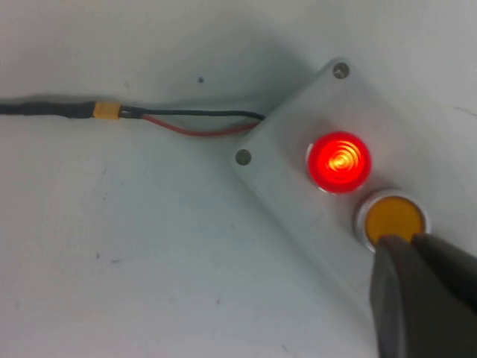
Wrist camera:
| depth reading for the glowing button switch at pixel (340, 161) | 0.19 m |
| the orange button at pixel (391, 216) camera depth | 0.20 m |
| the glowing button switch at pixel (340, 161) width | 0.03 m |
